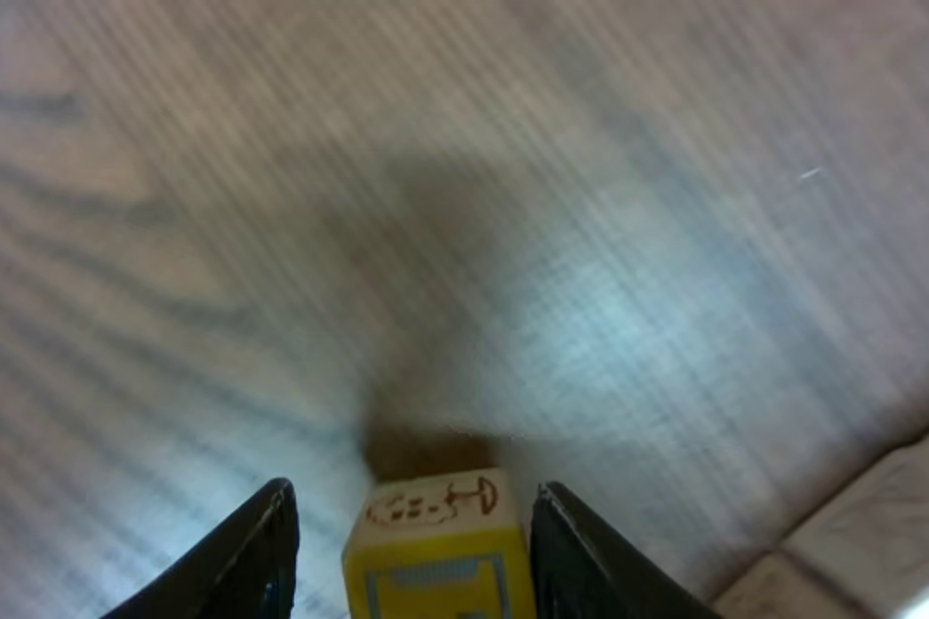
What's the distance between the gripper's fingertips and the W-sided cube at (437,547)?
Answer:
roughly 0.009 metres
